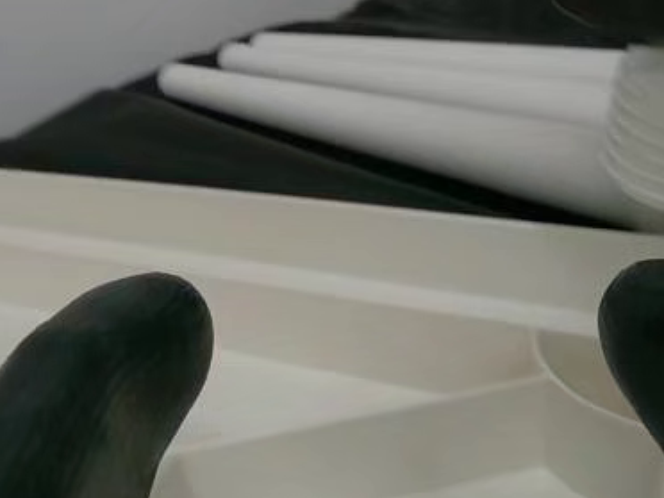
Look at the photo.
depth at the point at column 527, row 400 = 190 mm.
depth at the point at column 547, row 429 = 188 mm.
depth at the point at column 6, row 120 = 477 mm.
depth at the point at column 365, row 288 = 243 mm.
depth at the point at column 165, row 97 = 460 mm.
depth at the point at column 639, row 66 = 194 mm.
